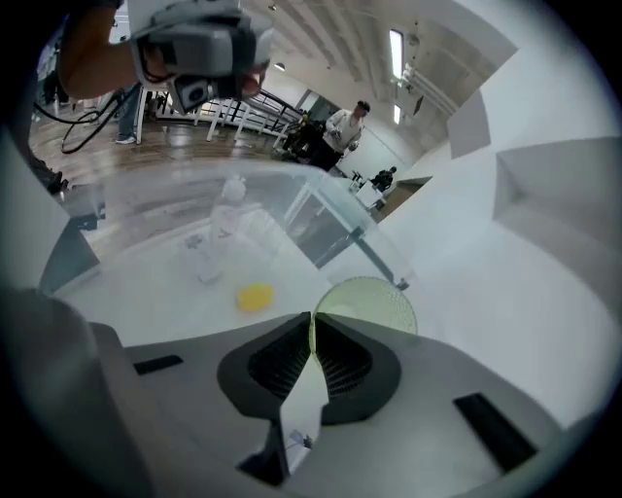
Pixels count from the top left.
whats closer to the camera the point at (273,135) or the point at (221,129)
The point at (221,129)

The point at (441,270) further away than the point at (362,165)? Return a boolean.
False

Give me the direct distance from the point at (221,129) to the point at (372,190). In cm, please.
Roughly 306 cm

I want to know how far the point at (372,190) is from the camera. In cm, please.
Roughly 147 cm

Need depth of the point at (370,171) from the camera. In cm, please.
Roughly 454 cm

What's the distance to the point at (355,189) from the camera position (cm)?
Roughly 164 cm

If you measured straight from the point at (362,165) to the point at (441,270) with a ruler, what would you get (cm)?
Roughly 523 cm

